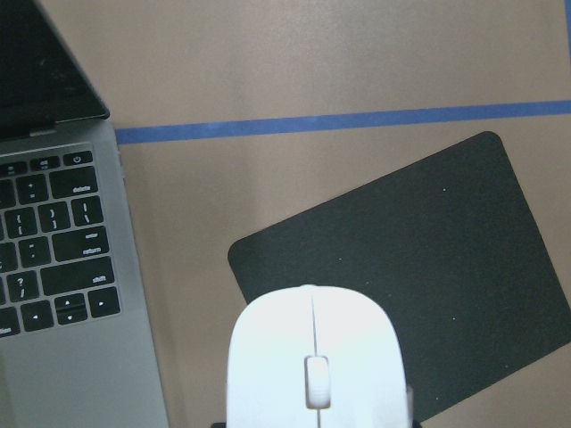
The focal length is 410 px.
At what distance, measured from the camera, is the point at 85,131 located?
0.251m

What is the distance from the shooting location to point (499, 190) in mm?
293

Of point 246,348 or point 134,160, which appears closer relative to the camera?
point 246,348

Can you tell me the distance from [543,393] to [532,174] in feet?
0.518

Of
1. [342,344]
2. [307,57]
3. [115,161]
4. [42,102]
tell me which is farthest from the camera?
[307,57]

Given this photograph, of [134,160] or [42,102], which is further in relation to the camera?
[134,160]

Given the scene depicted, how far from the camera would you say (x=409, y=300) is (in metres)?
0.283

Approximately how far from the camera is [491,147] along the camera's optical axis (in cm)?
29.3

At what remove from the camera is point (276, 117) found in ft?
0.901

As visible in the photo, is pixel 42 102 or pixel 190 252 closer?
pixel 42 102

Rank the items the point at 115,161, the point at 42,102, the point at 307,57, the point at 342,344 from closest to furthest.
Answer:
the point at 342,344
the point at 42,102
the point at 115,161
the point at 307,57

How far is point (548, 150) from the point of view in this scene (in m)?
0.299

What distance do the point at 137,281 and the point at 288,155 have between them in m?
0.124

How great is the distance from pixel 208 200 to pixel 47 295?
110mm

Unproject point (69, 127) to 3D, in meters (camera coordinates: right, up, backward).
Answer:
(-0.131, 0.054, -0.250)

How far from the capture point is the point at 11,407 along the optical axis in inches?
9.55

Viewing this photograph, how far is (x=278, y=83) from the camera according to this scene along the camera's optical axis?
0.902 ft

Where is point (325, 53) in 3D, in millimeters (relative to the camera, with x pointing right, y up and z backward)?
(27, 109, -279)

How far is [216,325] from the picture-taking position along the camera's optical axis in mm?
267

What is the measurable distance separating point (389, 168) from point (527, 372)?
17.7 cm

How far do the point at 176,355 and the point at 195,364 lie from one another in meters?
0.014

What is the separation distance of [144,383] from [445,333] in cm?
20.1

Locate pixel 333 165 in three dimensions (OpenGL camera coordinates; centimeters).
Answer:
(3.2, 3.4, -27.9)
